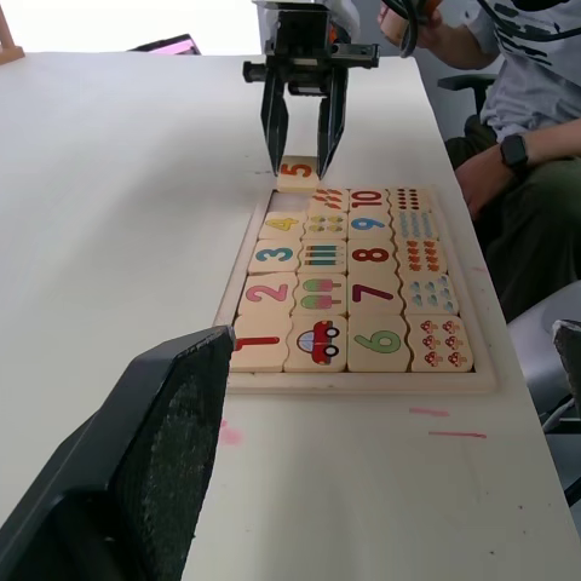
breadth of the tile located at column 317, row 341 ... 2.7 centimetres
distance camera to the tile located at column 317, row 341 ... 22.3 centimetres
